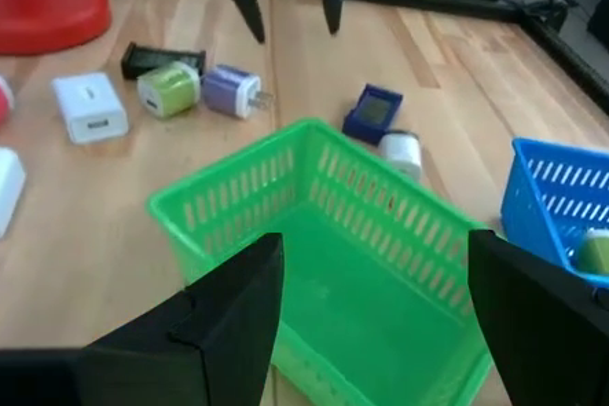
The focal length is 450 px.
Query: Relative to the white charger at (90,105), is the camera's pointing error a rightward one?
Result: yes
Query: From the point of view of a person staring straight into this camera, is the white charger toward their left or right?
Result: right
